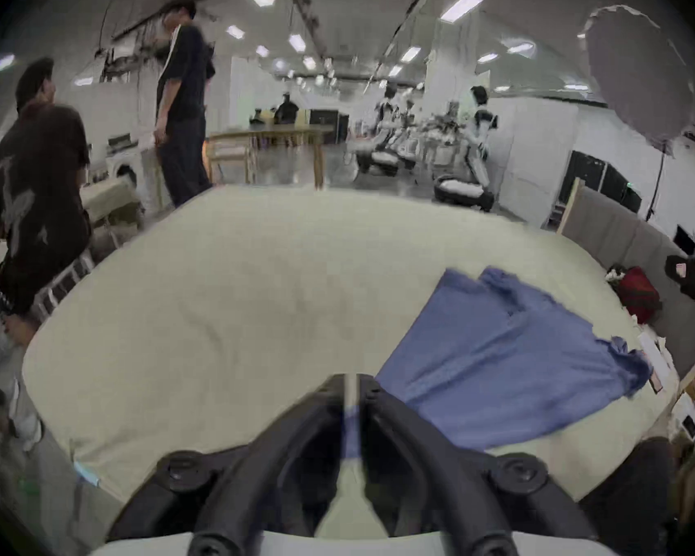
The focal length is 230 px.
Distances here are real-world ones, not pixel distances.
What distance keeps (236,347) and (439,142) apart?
4.044 meters

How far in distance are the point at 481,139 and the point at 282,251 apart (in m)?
2.421

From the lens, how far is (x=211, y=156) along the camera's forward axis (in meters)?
2.320

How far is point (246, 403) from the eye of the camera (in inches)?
9.47

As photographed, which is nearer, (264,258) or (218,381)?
(218,381)

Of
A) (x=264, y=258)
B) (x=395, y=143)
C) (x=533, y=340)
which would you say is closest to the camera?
(x=533, y=340)

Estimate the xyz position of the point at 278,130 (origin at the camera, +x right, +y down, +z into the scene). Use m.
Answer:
(-0.506, -1.068, 1.426)

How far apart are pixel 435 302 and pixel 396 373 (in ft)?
0.587

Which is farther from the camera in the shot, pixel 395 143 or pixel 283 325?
pixel 395 143

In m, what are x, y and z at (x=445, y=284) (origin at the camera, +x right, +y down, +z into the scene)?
(0.206, 0.013, 0.460)

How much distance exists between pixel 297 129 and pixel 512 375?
1.793m

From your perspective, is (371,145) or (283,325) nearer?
(283,325)

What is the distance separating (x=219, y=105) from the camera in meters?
4.480

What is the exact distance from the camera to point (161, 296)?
365 mm

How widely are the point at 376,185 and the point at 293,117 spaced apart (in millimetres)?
3510

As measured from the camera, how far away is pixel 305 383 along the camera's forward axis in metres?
0.270

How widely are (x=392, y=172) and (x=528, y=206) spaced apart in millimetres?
2120

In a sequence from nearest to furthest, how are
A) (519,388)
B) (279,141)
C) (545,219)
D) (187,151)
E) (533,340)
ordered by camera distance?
(519,388) → (533,340) → (187,151) → (545,219) → (279,141)

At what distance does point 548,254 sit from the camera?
69.6cm

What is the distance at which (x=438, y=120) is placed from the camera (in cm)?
194.9

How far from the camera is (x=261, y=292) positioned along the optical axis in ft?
1.327

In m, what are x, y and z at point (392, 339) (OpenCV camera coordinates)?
(0.068, 0.093, 0.339)

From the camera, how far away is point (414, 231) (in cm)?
69.1
